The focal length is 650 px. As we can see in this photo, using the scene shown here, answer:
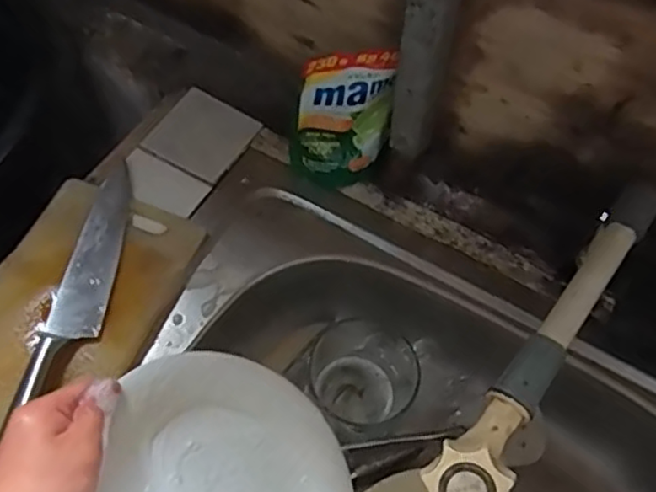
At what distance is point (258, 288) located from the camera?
604mm

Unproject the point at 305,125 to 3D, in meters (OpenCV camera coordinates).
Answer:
(-0.020, -0.111, 0.596)

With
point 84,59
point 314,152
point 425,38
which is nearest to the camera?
point 425,38

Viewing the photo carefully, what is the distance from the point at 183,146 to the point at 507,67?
0.332 metres

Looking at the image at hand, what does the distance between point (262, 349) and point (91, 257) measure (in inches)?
7.39

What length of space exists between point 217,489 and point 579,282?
29.2 cm

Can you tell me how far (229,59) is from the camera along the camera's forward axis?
741mm

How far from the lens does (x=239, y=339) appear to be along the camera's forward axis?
2.070ft

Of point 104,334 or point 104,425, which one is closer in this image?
point 104,425

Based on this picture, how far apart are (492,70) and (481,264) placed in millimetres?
185

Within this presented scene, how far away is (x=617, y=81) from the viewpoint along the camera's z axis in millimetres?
471

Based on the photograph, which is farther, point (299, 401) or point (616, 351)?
point (616, 351)

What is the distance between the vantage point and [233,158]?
66.5 cm

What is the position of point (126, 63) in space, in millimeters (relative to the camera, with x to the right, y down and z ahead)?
(-233, -211, 753)

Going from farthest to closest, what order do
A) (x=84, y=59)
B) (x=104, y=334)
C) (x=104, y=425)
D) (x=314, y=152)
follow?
(x=84, y=59)
(x=314, y=152)
(x=104, y=334)
(x=104, y=425)

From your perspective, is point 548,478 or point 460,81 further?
point 548,478

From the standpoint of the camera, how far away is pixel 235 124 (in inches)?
26.87

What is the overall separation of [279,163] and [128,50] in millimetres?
246

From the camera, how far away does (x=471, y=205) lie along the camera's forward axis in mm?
667

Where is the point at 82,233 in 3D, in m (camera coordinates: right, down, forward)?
(-0.224, -0.011, 0.594)

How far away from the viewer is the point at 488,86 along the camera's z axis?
54.3 cm

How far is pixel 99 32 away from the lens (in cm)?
75.5

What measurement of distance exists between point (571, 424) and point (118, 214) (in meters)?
0.475
